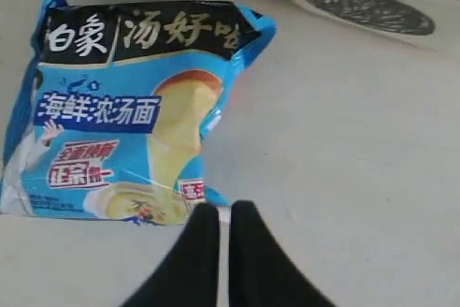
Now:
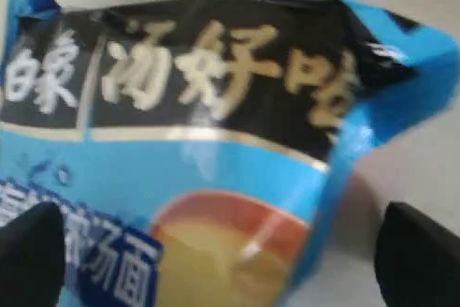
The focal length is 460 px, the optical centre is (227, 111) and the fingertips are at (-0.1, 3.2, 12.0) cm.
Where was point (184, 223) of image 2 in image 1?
[172, 85]
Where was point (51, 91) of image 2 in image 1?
[89, 45]
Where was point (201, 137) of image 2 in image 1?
[178, 54]
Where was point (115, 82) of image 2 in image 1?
[131, 38]
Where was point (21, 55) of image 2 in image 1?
[58, 27]
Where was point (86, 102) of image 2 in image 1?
[113, 49]
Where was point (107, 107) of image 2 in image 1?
[126, 50]
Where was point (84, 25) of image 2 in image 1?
[104, 12]
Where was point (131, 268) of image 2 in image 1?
[142, 110]
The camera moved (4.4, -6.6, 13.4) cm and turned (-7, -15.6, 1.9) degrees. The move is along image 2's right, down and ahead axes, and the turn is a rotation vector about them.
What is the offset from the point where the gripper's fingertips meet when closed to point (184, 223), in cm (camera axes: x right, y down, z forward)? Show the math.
Match in image 1: (172, 85)
Lens distortion: small
Corrected for the turn = (172, 85) rotated by (7, 15.6, -1.9) degrees = (297, 27)
Disparity in y = 27 − 223 = -196 px
Pixels from centre = 27 − 111 = -84 px
Depth = (focal length × move down − pixels from centre × move ahead) / disparity = (460 × (-6.6) − (-84) × 13.4) / (-196) = (-3036 − (-1125.6)) / (-196) = -1910.4 / (-196) = 9.7 cm
Right of the camera = (x − centre x) × depth / focal length = (184 − 227) × 9.7 / 460 = -0.9 cm
Down from the camera = (y − centre y) × depth / focal length = (223 − 111) × 9.7 / 460 = 2.4 cm
Offset = (right, down, depth) − fingertips = (-0.9, 2.4, 9.7) − (-0.1, 3.2, 12.0) = (-0.8, -0.8, -2.3) cm
Would closing now pinch that exact spot? maybe
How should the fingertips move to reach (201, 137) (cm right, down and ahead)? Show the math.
Match in image 1: (178, 54)
Lens distortion: small
Corrected for the turn = (178, 54) rotated by (7, 15.6, -1.9) degrees = (302, -6)
Disparity in y = -6 − 137 = -143 px
Pixels from centre = -6 − 111 = -117 px
Depth = (focal length × move down − pixels from centre × move ahead) / disparity = (460 × (-6.6) − (-117) × 13.4) / (-143) = (-3036 − (-1567.8)) / (-143) = -1468.2 / (-143) = 10.3 cm
Right of the camera = (x − centre x) × depth / focal length = (201 − 227) × 10.3 / 460 = -0.6 cm
Down from the camera = (y − centre y) × depth / focal length = (137 − 111) × 10.3 / 460 = 0.6 cm
Offset = (right, down, depth) − fingertips = (-0.6, 0.6, 10.3) − (-0.1, 3.2, 12.0) = (-0.5, -2.6, -1.7) cm
Would closing now pinch that exact spot? no
